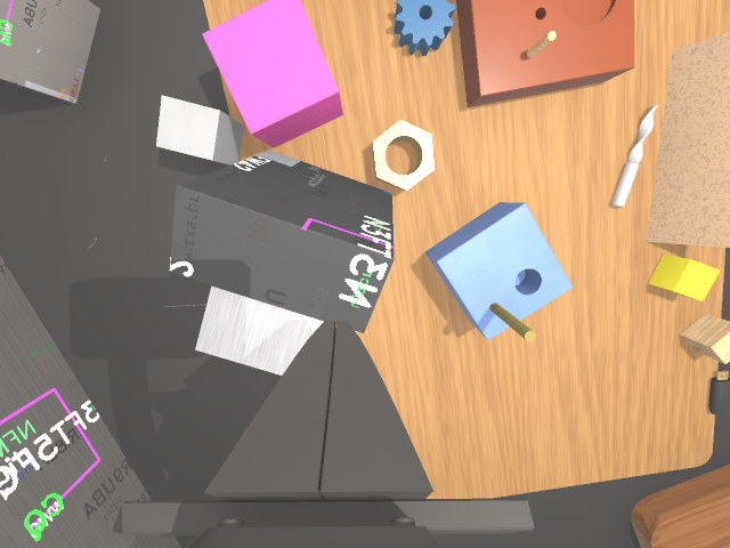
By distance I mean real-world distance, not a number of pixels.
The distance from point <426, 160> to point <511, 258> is 8.4 centimetres.
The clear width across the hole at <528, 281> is 1.8 centimetres.
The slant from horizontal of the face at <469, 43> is 89 deg.
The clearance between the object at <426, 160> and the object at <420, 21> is 4.5 centimetres.
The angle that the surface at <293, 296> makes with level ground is 15 deg.
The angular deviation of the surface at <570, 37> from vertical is 90 deg.
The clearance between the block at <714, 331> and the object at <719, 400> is 2.7 centimetres.
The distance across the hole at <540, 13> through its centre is 0.6 centimetres.
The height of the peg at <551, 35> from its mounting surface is 2.3 centimetres.
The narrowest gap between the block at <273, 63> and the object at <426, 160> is 2.8 centimetres.
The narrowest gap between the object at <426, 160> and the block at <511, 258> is 4.7 centimetres.
